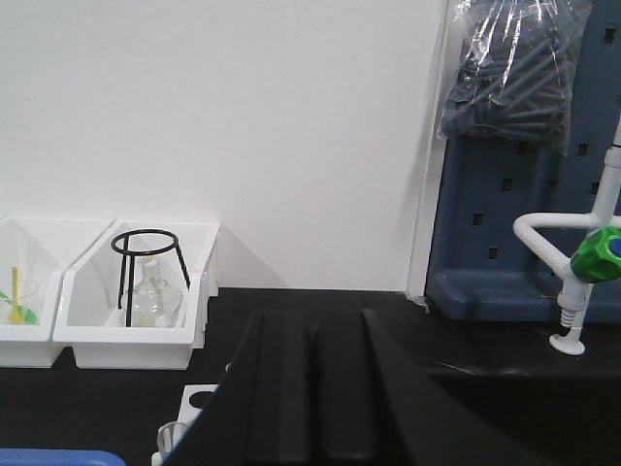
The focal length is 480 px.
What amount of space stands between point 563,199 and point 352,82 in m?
0.364

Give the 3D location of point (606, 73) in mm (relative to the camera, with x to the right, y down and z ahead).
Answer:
(413, -201, 665)

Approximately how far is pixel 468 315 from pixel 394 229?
16.9 centimetres

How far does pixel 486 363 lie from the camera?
0.626m

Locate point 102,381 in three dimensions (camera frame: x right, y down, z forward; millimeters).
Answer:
(-235, 186, 554)

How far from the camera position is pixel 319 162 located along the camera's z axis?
721 millimetres

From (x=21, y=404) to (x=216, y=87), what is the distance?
0.450 metres

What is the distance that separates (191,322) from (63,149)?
341mm

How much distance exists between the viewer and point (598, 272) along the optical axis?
41.3 centimetres

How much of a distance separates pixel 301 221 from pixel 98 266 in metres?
0.295

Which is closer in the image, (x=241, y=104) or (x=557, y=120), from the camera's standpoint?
(x=557, y=120)

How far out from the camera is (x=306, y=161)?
2.360ft

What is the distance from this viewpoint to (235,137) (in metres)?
0.701

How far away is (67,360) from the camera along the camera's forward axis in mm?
584

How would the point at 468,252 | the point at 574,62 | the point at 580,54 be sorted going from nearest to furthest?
the point at 574,62, the point at 580,54, the point at 468,252

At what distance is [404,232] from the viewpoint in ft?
2.514

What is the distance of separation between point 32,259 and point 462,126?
0.643 m

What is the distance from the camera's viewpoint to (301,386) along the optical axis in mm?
84

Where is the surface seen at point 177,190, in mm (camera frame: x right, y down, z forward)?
(-196, -42, 723)

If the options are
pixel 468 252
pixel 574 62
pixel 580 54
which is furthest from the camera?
pixel 468 252

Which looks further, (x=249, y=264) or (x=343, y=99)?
(x=249, y=264)

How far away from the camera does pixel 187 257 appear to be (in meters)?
0.724

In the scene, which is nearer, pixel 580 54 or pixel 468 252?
pixel 580 54
